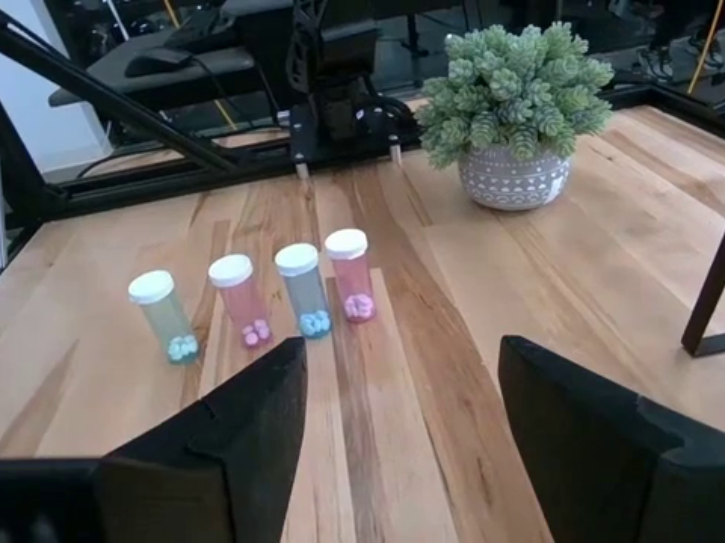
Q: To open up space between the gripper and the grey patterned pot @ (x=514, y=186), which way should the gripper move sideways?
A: left
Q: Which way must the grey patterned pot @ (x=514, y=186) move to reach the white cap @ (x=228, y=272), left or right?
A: left
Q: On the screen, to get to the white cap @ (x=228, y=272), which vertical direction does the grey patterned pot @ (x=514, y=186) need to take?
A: down
